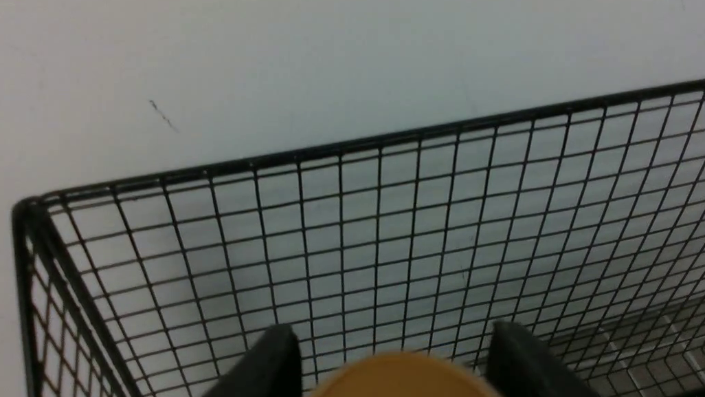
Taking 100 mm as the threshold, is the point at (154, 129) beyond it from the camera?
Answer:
yes
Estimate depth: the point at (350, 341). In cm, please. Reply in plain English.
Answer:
From the viewpoint of this photo, the point at (350, 341) is 36.4 cm away.
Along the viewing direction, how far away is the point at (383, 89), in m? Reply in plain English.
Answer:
Measured from the camera, the point at (383, 89) is 0.241 m away.
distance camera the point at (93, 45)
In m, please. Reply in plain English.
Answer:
The point at (93, 45) sits 0.199 m from the camera.
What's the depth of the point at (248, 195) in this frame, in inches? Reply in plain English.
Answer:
The point at (248, 195) has a depth from the camera of 10.1 in.
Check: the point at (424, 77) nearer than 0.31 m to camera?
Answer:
yes
